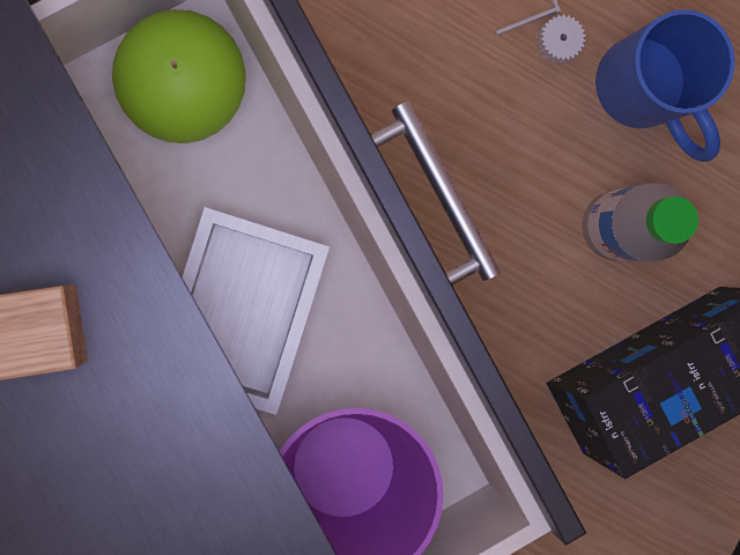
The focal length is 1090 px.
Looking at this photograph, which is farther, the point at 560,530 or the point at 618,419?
the point at 618,419

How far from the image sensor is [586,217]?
80.2 centimetres

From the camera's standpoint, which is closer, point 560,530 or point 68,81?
point 68,81

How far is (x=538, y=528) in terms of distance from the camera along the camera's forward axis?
0.552 meters

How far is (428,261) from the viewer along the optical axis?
51.9cm

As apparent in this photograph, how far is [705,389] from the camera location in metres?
0.722

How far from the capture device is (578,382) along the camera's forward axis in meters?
0.763

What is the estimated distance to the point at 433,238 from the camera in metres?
0.801

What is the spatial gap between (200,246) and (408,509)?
18.5 cm

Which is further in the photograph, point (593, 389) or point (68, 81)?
point (593, 389)

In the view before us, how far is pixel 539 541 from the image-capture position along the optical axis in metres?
0.812

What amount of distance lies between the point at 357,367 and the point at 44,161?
232 mm

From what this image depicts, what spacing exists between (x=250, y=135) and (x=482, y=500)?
0.823 ft

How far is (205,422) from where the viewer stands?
0.499m

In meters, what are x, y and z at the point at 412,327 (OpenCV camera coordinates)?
(0.023, 0.028, 0.597)

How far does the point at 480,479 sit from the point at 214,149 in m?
0.251

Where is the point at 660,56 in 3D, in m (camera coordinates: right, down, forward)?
(0.217, -0.165, 0.811)
